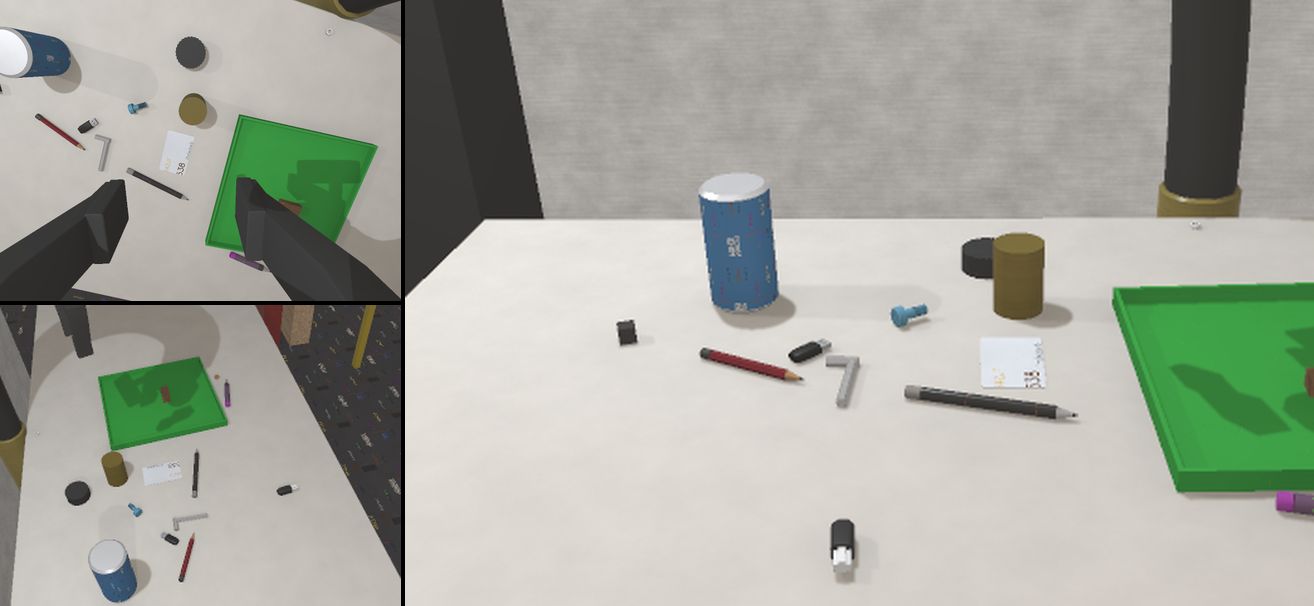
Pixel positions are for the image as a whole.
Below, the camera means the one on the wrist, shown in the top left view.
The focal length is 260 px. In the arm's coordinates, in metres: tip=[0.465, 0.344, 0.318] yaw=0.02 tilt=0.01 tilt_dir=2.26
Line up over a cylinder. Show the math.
Cylinder: at (193, 109)
Spot straight below the gripper: (193, 113)
Gap right in the image ≈ 0.001 m
Gap up in the image ≈ 0.007 m
Image right, in the arm's axes = (cos(yaw), sin(yaw)) = (cos(0.02), sin(0.02)) = (1.000, 0.020)
Image up, in the arm's axes = (-sin(yaw), cos(yaw)) = (-0.020, 1.000)
Move = gap right * image right + gap up * image up = 0.001 * (1.000, 0.020) + 0.007 * (-0.020, 1.000) = (0.001, 0.007) m
New position = tip + move = (0.465, 0.344) + (0.001, 0.007) = (0.466, 0.351) m
Distance to move = sqrt(0.001^2 + 0.007^2) = 0.007 m
Lined up before the move (within 0.02 m)? 0.007 < 0.02, so yes
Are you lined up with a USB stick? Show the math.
USB stick: at (87, 126)
Spot straight below the gripper: (193, 113)
Gap right in the image ≈ -0.204 m
Gap up in the image ≈ -0.032 m
Image right, in the arm's axes = (cos(yaw), sin(yaw)) = (cos(0.02), sin(0.02)) = (1.000, 0.020)
Image up, in the arm's axes = (-sin(yaw), cos(yaw)) = (-0.020, 1.000)
Move = gap right * image right + gap up * image up = -0.204 * (1.000, 0.020) + (-0.032) * (-0.020, 1.000) = (-0.203, -0.036) m
New position = tip + move = (0.465, 0.344) + (-0.203, -0.036) = (0.262, 0.308) m
Distance to move = sqrt((-0.203)^2 + (-0.036)^2) = 0.206 m
Lined up (within 0.02 m)? 0.206 >= 0.02, so no
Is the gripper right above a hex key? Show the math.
Hex key: at (104, 150)
Spot straight below the gripper: (193, 113)
Gap right in the image ≈ -0.178 m
Gap up in the image ≈ -0.081 m
Image right, in the arm's axes = (cos(yaw), sin(yaw)) = (cos(0.02), sin(0.02)) = (1.000, 0.020)
Image up, in the arm's axes = (-sin(yaw), cos(yaw)) = (-0.020, 1.000)
Move = gap right * image right + gap up * image up = -0.178 * (1.000, 0.020) + (-0.081) * (-0.020, 1.000) = (-0.176, -0.085) m
New position = tip + move = (0.465, 0.344) + (-0.176, -0.085) = (0.289, 0.259) m
Distance to move = sqrt((-0.176)^2 + (-0.085)^2) = 0.195 m
Lined up (within 0.02 m)? 0.195 >= 0.02, so no
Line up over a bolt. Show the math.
Bolt: at (136, 107)
Spot straight below the gripper: (193, 113)
Gap right in the image ≈ -0.106 m
Gap up in the image ≈ 0.003 m
Image right, in the arm's axes = (cos(yaw), sin(yaw)) = (cos(0.02), sin(0.02)) = (1.000, 0.020)
Image up, in the arm's axes = (-sin(yaw), cos(yaw)) = (-0.020, 1.000)
Move = gap right * image right + gap up * image up = -0.106 * (1.000, 0.020) + 0.003 * (-0.020, 1.000) = (-0.106, 0.001) m
New position = tip + move = (0.465, 0.344) + (-0.106, 0.001) = (0.359, 0.345) m
Distance to move = sqrt((-0.106)^2 + 0.001^2) = 0.106 m
Lined up before the move (within 0.02 m)? 0.106 >= 0.02, so no
